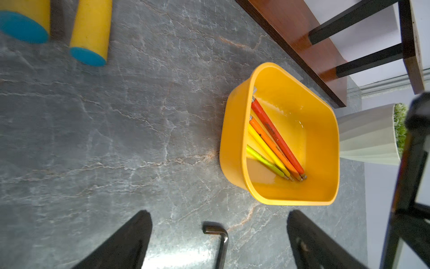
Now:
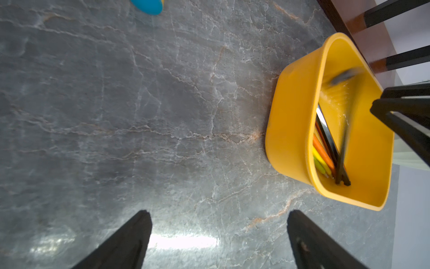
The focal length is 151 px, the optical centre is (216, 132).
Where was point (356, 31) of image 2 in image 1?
[302, 49]
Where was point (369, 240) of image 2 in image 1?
[340, 233]
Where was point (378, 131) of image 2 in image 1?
[326, 135]
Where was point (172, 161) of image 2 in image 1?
[127, 191]
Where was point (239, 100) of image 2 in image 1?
[191, 126]
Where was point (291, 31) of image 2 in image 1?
[239, 58]
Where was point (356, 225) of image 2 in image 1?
[325, 220]
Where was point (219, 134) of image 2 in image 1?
[173, 159]
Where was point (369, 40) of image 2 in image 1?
[316, 55]
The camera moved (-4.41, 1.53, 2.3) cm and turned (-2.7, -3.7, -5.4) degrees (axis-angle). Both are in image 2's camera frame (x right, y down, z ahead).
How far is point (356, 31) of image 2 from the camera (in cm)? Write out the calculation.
Match in image 1: (302, 49)
Lens distortion: small, but non-square pixels can throw off triangulation
Depth by eye: about 29.7 cm
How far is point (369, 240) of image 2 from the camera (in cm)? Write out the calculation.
Match in image 1: (340, 233)
Lens distortion: small, but non-square pixels can throw off triangulation
Depth by eye: about 38.2 cm
